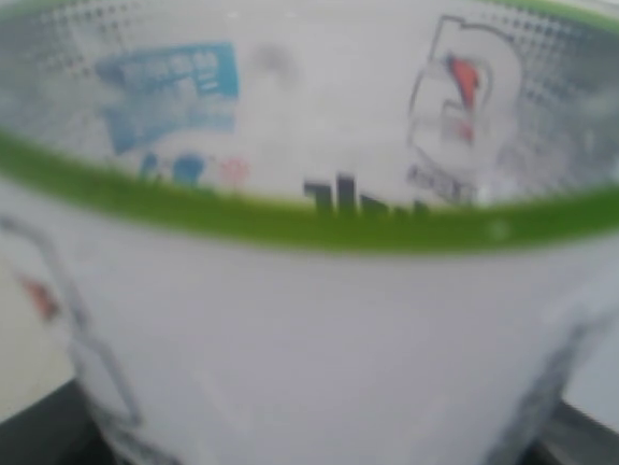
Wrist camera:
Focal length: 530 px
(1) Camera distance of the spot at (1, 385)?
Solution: 20.1 centimeters
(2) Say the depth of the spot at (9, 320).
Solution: 22.2 centimeters
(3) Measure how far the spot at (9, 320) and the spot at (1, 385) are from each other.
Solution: 3.1 centimeters
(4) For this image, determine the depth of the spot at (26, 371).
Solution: 20.4 centimeters
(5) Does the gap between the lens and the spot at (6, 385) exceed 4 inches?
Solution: Yes
